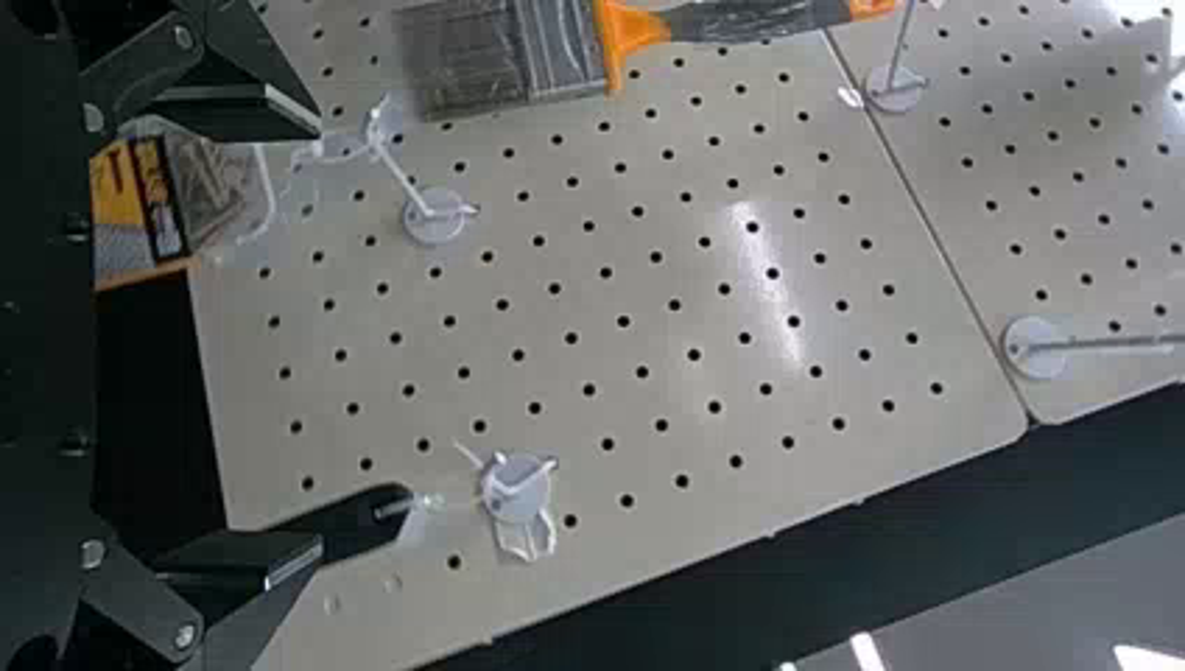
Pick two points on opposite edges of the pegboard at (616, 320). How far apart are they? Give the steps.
Actual span: about 39.3 cm
Edge pixels: (222, 470), (913, 209)
Span in the image = sqrt((913 - 222)^2 + (470 - 209)^2) = 739 px
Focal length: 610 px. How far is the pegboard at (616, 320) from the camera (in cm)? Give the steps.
Distance from the camera = focal length * actual span / span in the image = 610 * 39.3 / 739 = 32.4 cm
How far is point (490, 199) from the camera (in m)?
0.340
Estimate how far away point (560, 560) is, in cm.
28.9
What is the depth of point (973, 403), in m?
0.317
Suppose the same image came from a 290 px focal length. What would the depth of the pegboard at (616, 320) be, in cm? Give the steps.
Distance from the camera = focal length * actual span / span in the image = 290 * 39.3 / 739 = 15.4 cm
